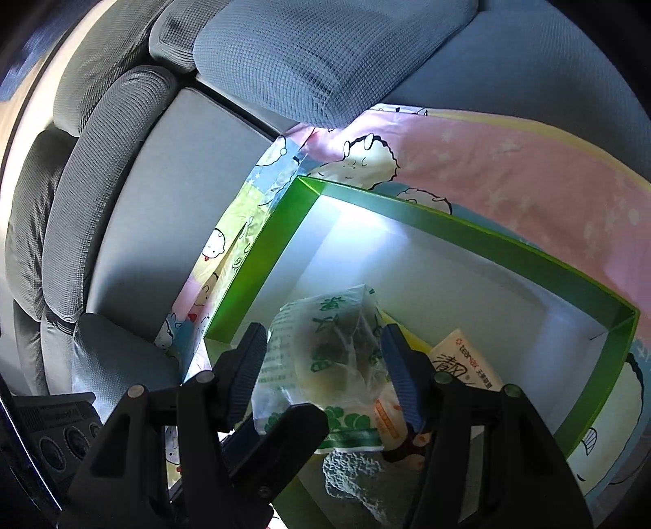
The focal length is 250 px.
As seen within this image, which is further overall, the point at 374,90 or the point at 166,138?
the point at 166,138

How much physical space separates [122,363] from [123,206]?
35.2 centimetres

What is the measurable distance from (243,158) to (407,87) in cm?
34.7

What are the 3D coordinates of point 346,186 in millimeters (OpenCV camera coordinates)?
(14, -55, 168)

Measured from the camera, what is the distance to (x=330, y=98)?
0.947ft

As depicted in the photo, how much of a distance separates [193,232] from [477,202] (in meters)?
0.519

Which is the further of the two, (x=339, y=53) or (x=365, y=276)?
(x=339, y=53)

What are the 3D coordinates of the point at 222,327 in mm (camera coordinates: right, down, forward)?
(-109, 65, 240)

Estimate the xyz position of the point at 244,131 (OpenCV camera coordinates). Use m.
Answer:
(-0.171, -0.279, 0.449)

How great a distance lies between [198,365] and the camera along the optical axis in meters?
0.402

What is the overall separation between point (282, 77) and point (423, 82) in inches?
8.34

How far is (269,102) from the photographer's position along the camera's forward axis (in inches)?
12.84

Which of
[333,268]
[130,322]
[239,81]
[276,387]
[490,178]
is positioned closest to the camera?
[276,387]

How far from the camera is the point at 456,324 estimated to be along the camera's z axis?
0.477 feet

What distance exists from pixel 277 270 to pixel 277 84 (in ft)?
0.888

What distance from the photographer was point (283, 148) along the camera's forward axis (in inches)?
18.18

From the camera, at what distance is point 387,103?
12.47 inches

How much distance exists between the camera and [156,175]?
41.9 cm

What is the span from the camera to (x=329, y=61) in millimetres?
263

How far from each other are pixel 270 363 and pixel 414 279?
0.122 meters

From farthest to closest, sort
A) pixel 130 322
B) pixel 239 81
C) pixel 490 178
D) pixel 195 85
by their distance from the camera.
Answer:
pixel 130 322 > pixel 195 85 > pixel 239 81 > pixel 490 178

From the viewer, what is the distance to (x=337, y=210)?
25.7cm

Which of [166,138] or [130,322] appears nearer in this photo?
[166,138]
